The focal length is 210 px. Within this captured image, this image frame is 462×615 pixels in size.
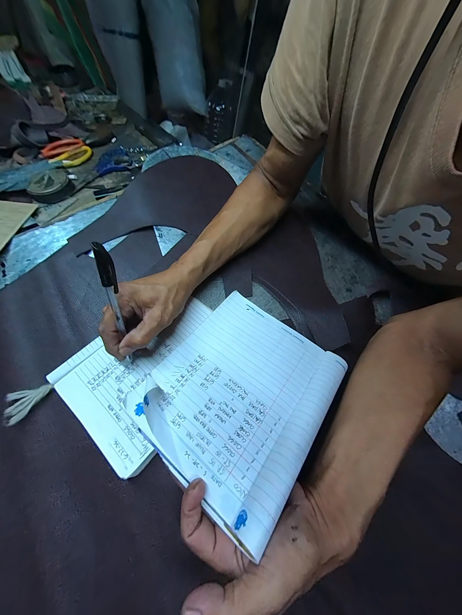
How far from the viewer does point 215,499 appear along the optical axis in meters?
0.178

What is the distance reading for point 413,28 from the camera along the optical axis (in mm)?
136

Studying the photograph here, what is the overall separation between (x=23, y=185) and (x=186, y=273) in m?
0.411

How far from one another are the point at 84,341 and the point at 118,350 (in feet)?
0.267

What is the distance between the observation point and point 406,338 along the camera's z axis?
0.813 ft

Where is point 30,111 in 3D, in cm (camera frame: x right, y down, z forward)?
(-50.0, -49.0, 52.2)

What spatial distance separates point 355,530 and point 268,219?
36.2cm

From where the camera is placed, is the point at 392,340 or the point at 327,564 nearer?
the point at 327,564

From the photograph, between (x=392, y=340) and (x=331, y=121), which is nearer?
(x=331, y=121)

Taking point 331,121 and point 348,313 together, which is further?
point 348,313

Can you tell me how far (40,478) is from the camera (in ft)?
0.700

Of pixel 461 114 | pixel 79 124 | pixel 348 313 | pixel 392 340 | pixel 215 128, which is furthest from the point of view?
pixel 215 128

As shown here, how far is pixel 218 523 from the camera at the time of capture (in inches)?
6.83

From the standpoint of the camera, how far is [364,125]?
18.9cm

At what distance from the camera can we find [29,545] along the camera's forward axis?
19.3 cm

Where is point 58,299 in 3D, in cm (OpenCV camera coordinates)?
(-25.4, -1.1, 30.7)

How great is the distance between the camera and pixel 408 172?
17.5 cm

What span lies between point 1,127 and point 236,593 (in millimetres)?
923

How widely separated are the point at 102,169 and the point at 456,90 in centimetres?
56.4

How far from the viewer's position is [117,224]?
0.369m

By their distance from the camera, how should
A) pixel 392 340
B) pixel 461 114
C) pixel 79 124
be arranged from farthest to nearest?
pixel 79 124, pixel 392 340, pixel 461 114

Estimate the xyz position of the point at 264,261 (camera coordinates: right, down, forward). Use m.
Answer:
(0.057, -0.079, 0.359)

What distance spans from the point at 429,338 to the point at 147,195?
46.4 cm
